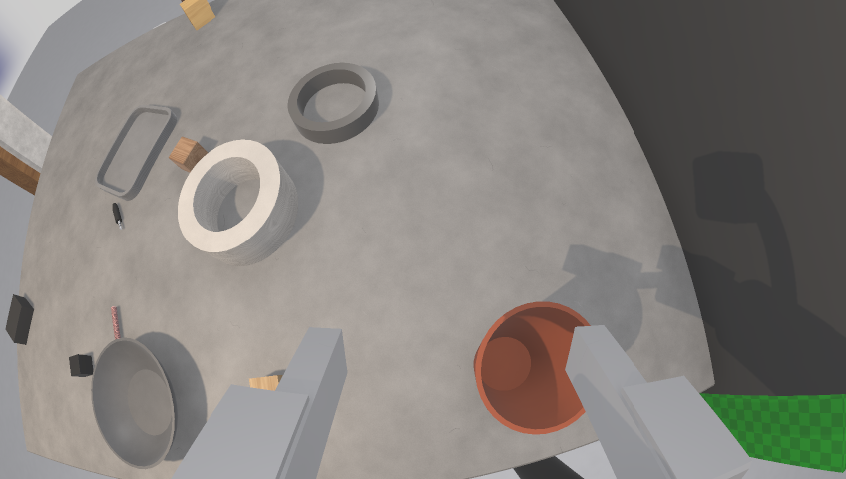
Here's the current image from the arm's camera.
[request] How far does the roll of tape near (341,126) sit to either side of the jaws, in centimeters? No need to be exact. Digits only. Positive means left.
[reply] +10
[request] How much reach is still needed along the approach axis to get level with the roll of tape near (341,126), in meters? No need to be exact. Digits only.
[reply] 0.26
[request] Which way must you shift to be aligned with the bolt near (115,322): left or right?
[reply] left
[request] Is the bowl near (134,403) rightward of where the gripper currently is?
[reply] no
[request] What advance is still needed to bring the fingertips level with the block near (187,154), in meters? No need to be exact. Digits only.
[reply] 0.25
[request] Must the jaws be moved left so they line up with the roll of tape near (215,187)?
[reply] yes
